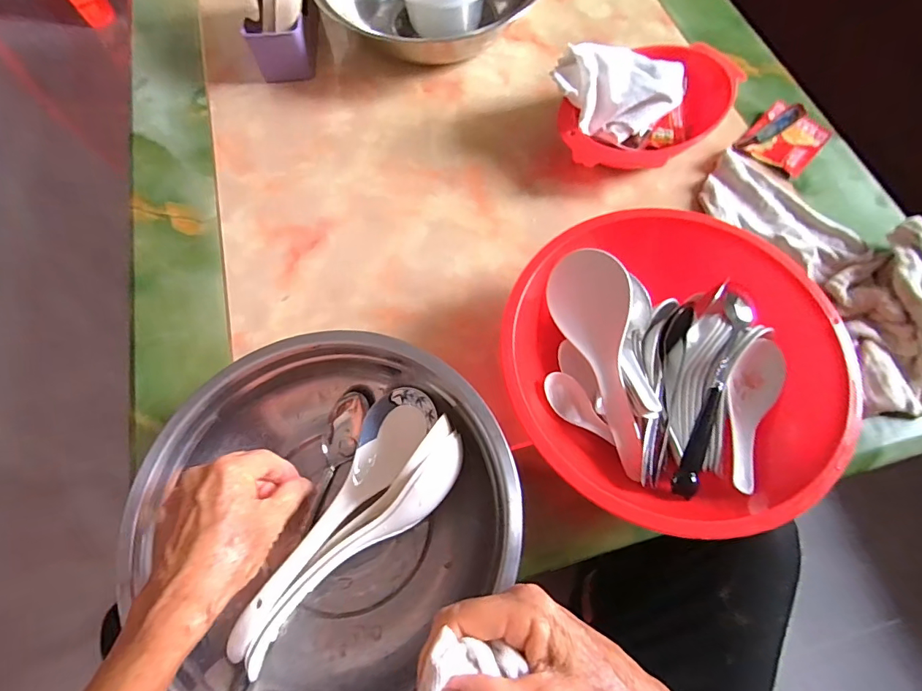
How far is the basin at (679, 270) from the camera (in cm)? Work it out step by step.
Opposite edges: (502, 372), (860, 372)
Physical size ≈ 28.5 cm
Apparent size = 860 − 502 = 358 px
Focal length ≈ 460 px
Distance = focal length × physical size / apparent size = 460 × 28.5 / 358 = 36.6 cm
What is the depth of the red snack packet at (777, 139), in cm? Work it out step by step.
Opposite edges: (803, 106), (756, 160)
Physical size ≈ 7.8 cm
Apparent size = √((803 − 756)² + (160 − 106)²) = 72 px
Distance = focal length × physical size / apparent size = 460 × 7.8 / 72 = 49.8 cm
